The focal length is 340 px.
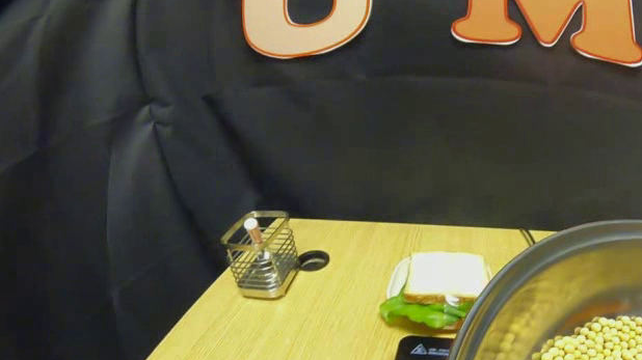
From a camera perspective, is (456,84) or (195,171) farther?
(195,171)

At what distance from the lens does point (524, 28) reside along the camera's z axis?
1.428 feet

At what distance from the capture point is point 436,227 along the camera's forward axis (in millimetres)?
575

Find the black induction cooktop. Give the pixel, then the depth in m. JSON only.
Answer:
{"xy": [421, 354], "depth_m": 0.256}

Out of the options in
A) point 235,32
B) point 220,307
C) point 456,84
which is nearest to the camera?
point 220,307

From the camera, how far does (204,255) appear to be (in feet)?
2.366

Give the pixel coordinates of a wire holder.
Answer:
[262, 254]

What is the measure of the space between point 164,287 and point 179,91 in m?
0.476

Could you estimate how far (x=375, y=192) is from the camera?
27.17 inches

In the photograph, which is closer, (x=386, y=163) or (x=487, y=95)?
(x=487, y=95)

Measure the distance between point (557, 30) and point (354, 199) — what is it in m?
0.565

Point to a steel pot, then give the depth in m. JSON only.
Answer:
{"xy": [626, 245], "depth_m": 0.126}

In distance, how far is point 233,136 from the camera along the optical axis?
75.5 cm

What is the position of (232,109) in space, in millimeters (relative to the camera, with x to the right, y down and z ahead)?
(-204, -184, 719)

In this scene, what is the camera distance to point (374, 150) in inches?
25.41

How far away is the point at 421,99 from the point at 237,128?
1.330 ft

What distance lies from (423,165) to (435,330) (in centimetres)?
37.7

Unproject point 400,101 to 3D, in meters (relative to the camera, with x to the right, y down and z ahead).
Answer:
(0.136, -0.167, 0.580)

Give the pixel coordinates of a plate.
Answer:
(399, 278)

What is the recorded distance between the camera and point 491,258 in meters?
0.448

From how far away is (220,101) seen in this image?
0.719 metres
